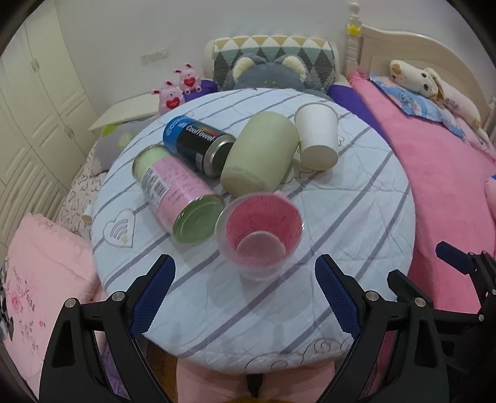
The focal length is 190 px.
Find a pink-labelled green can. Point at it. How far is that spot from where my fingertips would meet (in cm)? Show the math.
Where the fingertips would meet: pixel (243, 253), depth: about 13.1 cm
Pink-labelled green can: pixel (183, 202), depth: about 16.8 cm
Forward = object depth - fingertip depth = 16.8 - 13.1 = 3.7 cm
Right of the fingertips: about -5.5 cm
Down from the fingertips: about -3.6 cm
Distance = sqrt(forward^2 + right^2 + down^2) = sqrt(3.7^2 + (-5.5)^2 + (-3.6)^2) = 7.5 cm
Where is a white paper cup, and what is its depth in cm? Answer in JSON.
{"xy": [316, 121], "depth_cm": 23.1}
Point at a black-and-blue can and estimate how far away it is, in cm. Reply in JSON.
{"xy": [205, 146], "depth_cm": 22.4}
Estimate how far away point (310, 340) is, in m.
0.139
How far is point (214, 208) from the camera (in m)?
0.194
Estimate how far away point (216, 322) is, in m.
0.159
